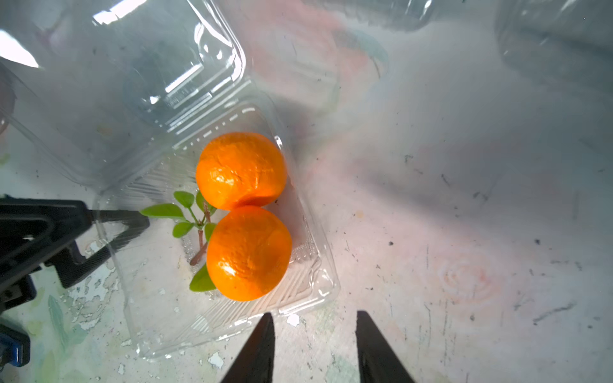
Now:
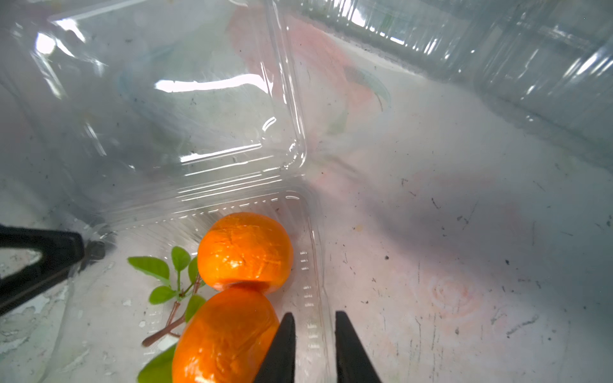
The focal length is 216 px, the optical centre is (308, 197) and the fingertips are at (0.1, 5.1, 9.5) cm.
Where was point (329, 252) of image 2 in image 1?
[329, 240]
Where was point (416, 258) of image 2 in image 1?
[424, 242]
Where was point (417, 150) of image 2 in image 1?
[423, 119]
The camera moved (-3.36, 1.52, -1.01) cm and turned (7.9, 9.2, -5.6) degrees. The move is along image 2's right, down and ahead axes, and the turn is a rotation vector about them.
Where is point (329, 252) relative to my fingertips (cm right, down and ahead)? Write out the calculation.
Match in image 1: (329, 240)
Lens distortion: small
Without the rotation = (329, 240) rotated by (-7.9, -9.2, 5.6) degrees = (288, 272)
Parallax in x = 288 - 329 = -41 px
Pixels from centre = 288 - 308 = -20 px
Depth = (focal length · move right - pixels from centre · move ahead) / parallax = (216 · (-3.36) - (-20) · (-1.01)) / (-41) = (-725.76 - 20.2) / (-41) = -745.96 / (-41) = 18.2 cm
Right of the camera ≈ 1.7 cm
Down from the camera ≈ 4.3 cm
From the fingertips = (right, down, depth) - fingertips = (1.7, 4.3, 18.2) - (0.1, 5.1, 9.5) = (1.6, -0.8, 8.7) cm
Between the fingers? no
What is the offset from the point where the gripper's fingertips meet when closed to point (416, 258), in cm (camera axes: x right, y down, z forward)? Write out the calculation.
Match in image 1: (424, 242)
Lens distortion: small
Without the rotation = (424, 242) rotated by (-7.9, -9.2, 5.6) degrees = (380, 279)
Parallax in x = 380 - 416 = -36 px
Pixels from centre = 380 - 308 = 72 px
Depth = (focal length · move right - pixels from centre · move ahead) / parallax = (216 · (-3.36) - 72 · (-1.01)) / (-36) = (-725.76 - (-72.72)) / (-36) = -653.04 / (-36) = 18.1 cm
Right of the camera ≈ 9.0 cm
Down from the camera ≈ 4.7 cm
From the fingertips = (right, down, depth) - fingertips = (9.0, 4.7, 18.1) - (0.1, 5.1, 9.5) = (8.9, -0.4, 8.6) cm
Between the fingers? no
